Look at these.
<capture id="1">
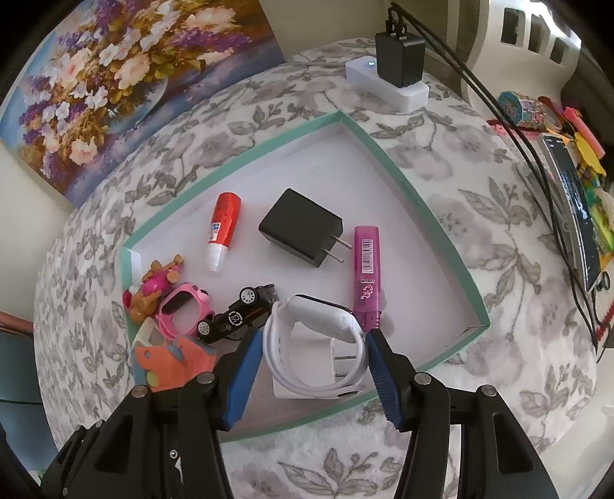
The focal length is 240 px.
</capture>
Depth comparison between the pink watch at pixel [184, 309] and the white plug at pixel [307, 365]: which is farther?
The pink watch.
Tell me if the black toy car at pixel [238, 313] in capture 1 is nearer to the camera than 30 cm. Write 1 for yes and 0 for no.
1
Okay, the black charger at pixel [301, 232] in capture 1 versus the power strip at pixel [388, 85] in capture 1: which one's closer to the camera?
That would be the black charger.
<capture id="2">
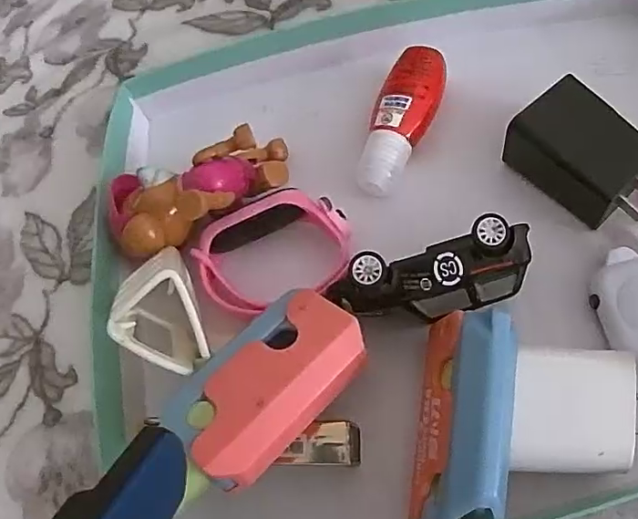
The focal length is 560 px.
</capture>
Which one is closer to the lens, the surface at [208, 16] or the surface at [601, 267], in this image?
The surface at [601, 267] is the nearer one.
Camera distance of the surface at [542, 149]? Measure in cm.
Estimated at 19.8 cm.
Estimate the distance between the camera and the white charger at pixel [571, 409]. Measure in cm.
15.6 cm.
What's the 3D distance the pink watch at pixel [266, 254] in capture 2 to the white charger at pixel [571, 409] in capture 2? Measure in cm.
The distance is about 13.5 cm.
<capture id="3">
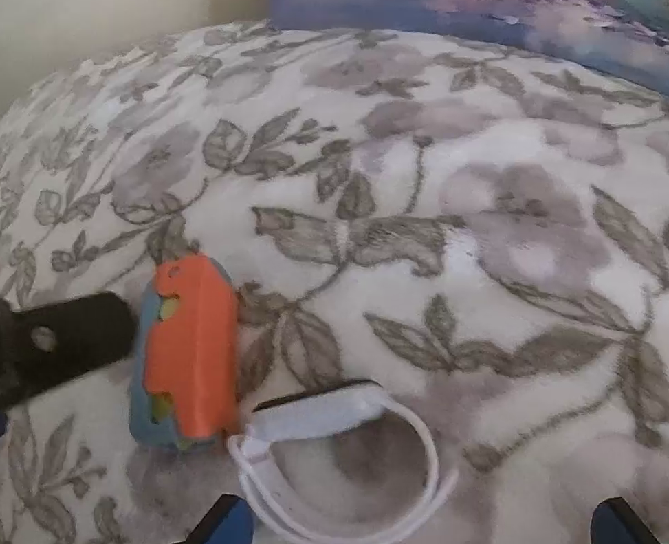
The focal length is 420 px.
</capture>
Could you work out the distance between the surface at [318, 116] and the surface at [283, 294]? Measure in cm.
Just about 11.4 cm.
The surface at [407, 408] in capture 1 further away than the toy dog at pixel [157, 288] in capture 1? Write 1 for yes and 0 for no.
0
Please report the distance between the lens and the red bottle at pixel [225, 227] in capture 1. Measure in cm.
Close to 19.5 cm.
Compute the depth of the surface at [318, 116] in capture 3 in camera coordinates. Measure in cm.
Roughly 22.3 cm.
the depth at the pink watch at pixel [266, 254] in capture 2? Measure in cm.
Roughly 23.4 cm from the viewpoint.
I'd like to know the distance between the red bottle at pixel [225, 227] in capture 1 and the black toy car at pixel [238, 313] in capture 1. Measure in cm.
My estimate is 8.2 cm.
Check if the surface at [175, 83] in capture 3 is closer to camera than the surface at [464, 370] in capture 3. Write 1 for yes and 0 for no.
0
